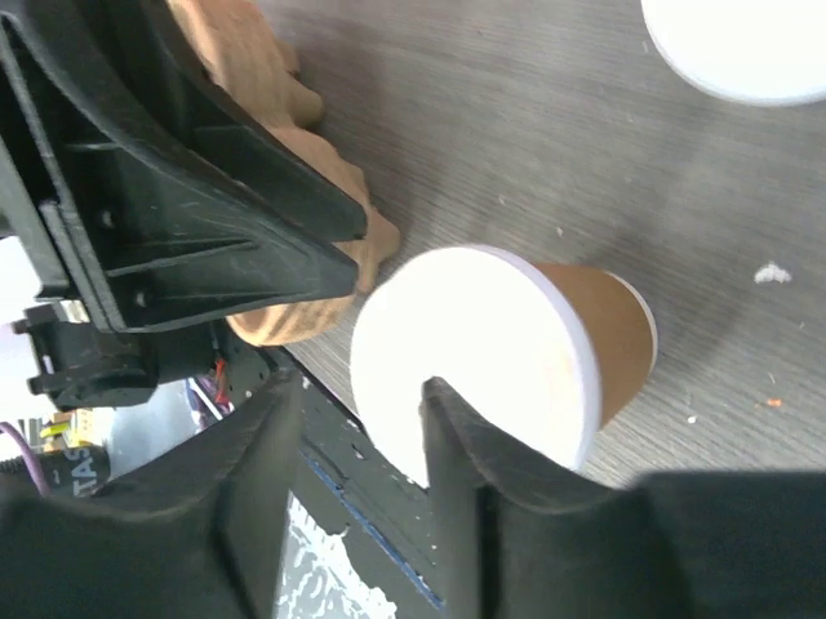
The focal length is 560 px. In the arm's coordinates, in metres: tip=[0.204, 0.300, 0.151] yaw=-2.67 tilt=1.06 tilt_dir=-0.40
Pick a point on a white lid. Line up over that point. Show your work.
White lid: pixel (470, 321)
Going straight down, the gripper lands at: (455, 361)
Error right in the image ≈ 0.006 m
Error up in the image ≈ 0.014 m
Image right, in the arm's axes = (cos(yaw), sin(yaw)) = (cos(-2.67), sin(-2.67)) = (-0.891, -0.454)
Image up, in the arm's axes = (-sin(yaw), cos(yaw)) = (0.454, -0.891)
Move = error right × image right + error up × image up = 0.006 × (-0.891, -0.454) + 0.014 × (0.454, -0.891) = (0.001, -0.015) m
Target = tip + move = (0.204, 0.300) + (0.001, -0.015) = (0.205, 0.285) m
Length of the move = √(0.001² + (-0.015)²) = 0.015 m
Lined up to begin with (within 0.02 m)? 0.015 < 0.02, so yes
